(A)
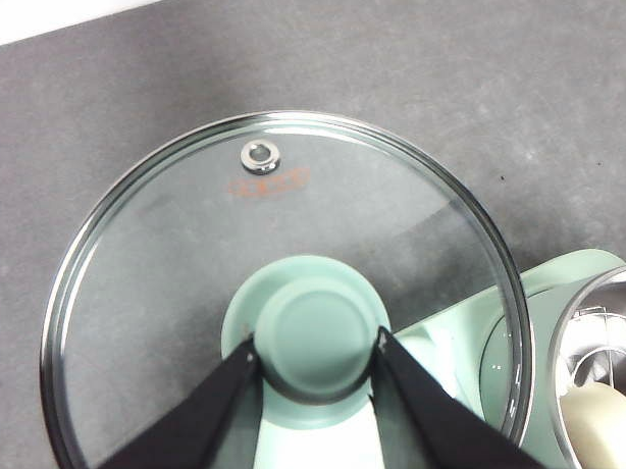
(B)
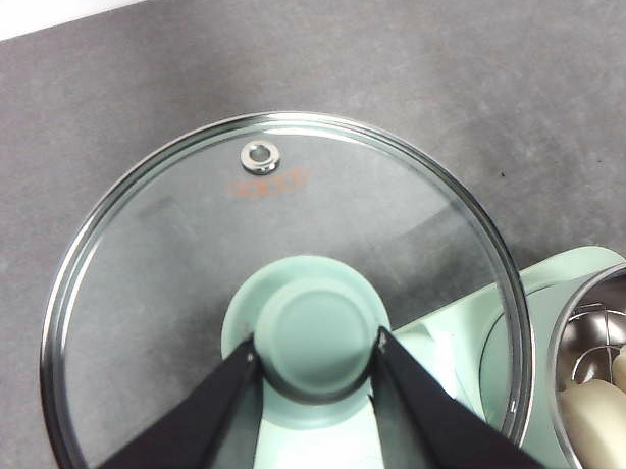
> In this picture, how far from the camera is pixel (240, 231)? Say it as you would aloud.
Thirty-nine centimetres.
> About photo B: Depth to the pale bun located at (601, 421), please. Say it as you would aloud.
Twenty-seven centimetres.
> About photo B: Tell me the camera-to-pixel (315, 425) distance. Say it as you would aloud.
Twelve centimetres.
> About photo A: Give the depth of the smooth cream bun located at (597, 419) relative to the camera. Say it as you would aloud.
Twenty-seven centimetres.
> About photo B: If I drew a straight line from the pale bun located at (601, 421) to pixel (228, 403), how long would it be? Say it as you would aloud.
Twenty-seven centimetres.
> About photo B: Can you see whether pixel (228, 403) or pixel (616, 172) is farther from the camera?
Pixel (616, 172).
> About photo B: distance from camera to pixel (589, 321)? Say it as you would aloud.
Thirty-one centimetres.
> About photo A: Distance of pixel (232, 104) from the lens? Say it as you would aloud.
Forty-three centimetres.
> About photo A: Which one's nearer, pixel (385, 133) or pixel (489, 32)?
Pixel (385, 133).
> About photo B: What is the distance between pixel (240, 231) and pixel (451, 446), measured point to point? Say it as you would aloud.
Thirty-four centimetres.
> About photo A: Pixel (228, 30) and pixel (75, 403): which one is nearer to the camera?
Pixel (75, 403).
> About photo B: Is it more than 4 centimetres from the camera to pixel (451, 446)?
Yes.
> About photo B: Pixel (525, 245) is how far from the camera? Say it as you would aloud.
Forty-two centimetres.
